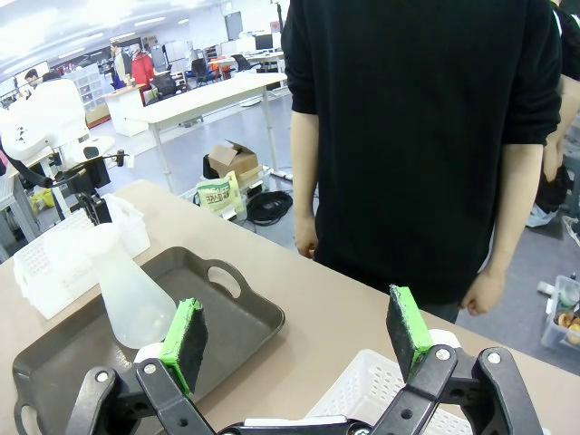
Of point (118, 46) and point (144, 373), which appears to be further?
point (118, 46)

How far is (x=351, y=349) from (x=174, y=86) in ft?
18.598

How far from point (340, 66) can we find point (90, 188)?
49.8 centimetres

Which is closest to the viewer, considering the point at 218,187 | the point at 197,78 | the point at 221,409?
the point at 221,409

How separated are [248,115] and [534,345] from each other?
14.678 ft

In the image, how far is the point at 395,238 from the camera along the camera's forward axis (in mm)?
476

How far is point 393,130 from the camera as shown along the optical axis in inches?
15.41

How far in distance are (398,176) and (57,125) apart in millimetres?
576

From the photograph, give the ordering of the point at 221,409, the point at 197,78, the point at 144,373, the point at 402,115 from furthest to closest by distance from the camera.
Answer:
1. the point at 197,78
2. the point at 402,115
3. the point at 221,409
4. the point at 144,373

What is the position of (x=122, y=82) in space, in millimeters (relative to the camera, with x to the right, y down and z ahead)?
(-3142, -2650, 5181)

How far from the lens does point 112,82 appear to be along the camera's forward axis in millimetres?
5275

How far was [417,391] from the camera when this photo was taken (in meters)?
0.073

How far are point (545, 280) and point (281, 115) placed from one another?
376.8 centimetres

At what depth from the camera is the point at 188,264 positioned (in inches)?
21.67

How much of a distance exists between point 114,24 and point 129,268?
249.92 inches

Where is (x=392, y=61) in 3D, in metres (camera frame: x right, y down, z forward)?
(0.122, -0.196, 0.346)

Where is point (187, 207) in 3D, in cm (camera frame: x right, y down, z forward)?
(-24.1, -3.9, 73.8)

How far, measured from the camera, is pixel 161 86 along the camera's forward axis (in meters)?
4.902

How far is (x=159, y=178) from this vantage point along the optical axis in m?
3.136

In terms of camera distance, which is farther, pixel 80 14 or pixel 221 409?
pixel 80 14

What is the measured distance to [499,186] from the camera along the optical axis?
0.421m

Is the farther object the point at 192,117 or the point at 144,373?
the point at 192,117

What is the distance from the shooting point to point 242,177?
227.9 cm
